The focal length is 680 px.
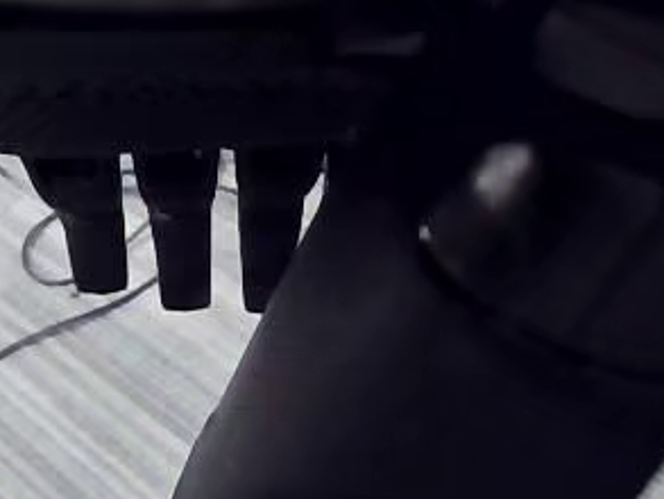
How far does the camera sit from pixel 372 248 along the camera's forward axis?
0.063m

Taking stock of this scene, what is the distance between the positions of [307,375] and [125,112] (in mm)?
33

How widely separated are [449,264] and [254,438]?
35 millimetres

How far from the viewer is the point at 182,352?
0.726 m

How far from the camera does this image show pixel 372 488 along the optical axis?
0.068 m

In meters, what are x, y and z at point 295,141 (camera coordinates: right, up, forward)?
(-0.004, 0.011, 0.071)

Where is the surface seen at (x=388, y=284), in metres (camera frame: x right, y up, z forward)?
(0.005, -0.003, 0.062)

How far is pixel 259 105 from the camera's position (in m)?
0.066

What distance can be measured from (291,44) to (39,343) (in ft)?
2.471

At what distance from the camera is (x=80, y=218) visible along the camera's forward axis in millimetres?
127

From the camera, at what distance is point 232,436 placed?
0.085 m

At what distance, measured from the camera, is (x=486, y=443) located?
6.2cm

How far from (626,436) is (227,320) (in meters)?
0.709

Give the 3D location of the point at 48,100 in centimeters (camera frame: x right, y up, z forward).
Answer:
(-3.0, 1.6, 7.0)

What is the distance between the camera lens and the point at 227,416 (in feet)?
0.295

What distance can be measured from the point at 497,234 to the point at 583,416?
1.7cm

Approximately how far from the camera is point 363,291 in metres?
0.064

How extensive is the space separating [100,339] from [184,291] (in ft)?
1.973
